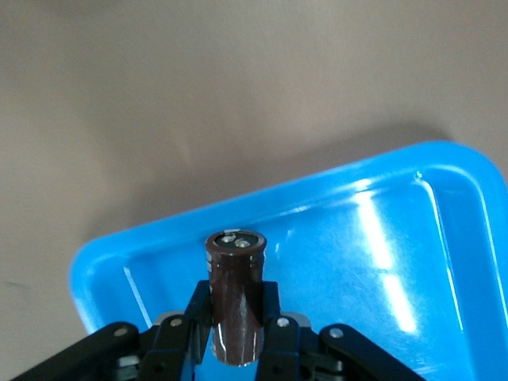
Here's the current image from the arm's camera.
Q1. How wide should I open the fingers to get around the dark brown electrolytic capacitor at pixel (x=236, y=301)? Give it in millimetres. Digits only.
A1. 25

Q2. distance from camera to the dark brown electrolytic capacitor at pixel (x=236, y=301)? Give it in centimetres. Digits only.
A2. 14.1

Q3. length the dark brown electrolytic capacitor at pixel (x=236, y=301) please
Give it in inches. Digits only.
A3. 2.6

